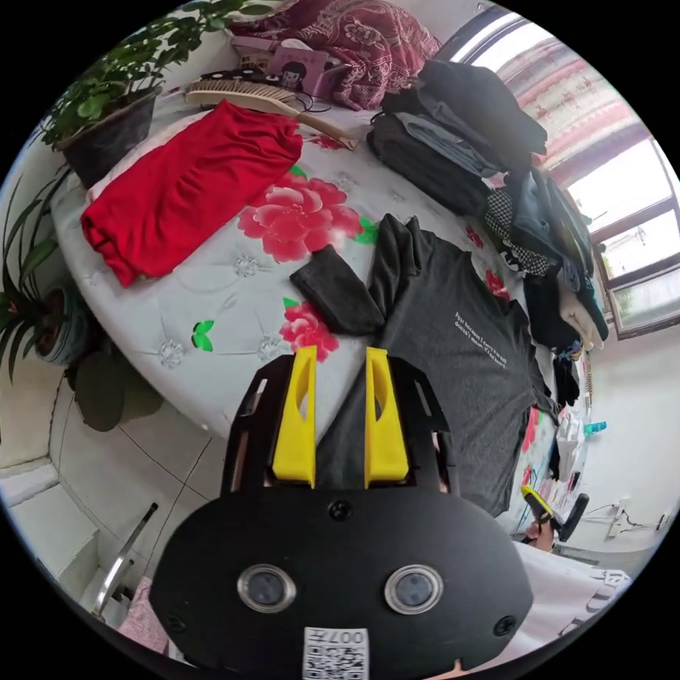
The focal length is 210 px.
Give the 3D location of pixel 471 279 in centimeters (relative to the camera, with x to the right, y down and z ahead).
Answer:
(30.0, -14.0, 41.2)

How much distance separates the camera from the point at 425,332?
0.328 metres

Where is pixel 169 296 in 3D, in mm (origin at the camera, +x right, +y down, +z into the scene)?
(-210, -55, 204)

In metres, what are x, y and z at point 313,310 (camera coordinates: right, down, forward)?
(-0.035, -0.039, 0.272)

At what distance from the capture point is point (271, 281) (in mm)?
260

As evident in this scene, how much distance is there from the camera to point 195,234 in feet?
0.704

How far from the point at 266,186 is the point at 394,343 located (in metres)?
0.327

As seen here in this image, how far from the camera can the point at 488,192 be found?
0.427 meters

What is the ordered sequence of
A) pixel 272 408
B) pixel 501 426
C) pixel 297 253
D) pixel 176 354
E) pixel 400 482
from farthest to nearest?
pixel 501 426, pixel 297 253, pixel 176 354, pixel 272 408, pixel 400 482

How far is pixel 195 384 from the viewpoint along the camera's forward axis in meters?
0.199

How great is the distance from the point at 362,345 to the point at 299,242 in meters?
0.177

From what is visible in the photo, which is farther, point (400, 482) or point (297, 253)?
point (297, 253)

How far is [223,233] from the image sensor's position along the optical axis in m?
0.248

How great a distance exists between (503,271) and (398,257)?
48.4cm

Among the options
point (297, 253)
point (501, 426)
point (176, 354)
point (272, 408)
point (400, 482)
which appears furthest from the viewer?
point (501, 426)

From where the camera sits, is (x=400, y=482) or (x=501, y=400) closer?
(x=400, y=482)

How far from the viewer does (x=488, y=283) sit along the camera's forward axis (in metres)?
0.458

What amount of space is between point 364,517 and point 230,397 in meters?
0.212

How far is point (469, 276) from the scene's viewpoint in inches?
16.13

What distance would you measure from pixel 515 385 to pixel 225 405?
0.607 metres

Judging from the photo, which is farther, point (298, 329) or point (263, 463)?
point (298, 329)

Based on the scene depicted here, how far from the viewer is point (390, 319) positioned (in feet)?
0.933

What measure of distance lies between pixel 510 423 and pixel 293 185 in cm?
68.1
